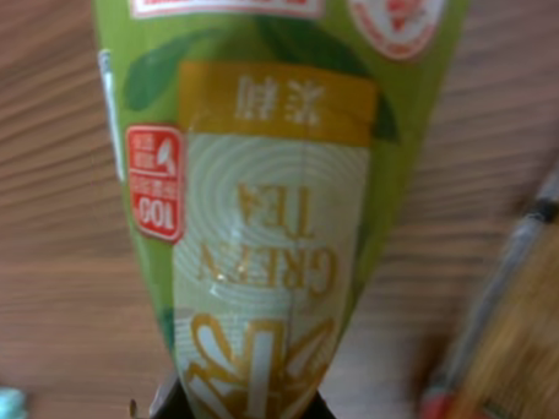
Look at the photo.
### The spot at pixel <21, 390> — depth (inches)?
Its depth is about 8.6 inches.

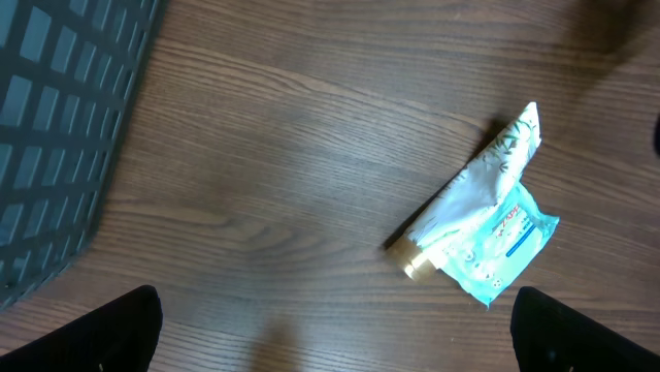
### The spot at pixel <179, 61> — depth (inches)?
Its depth is about 13.2 inches.

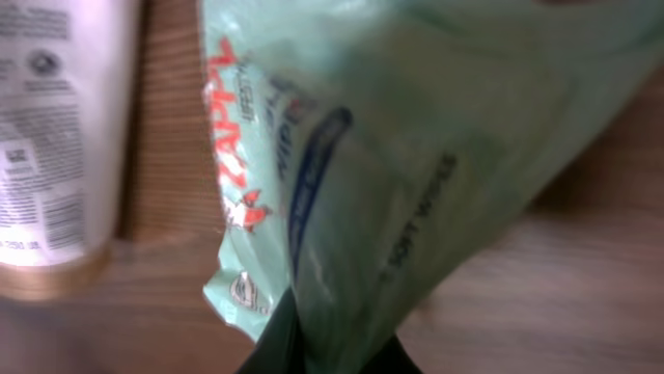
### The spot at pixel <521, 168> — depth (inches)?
Its depth is about 2.8 inches.

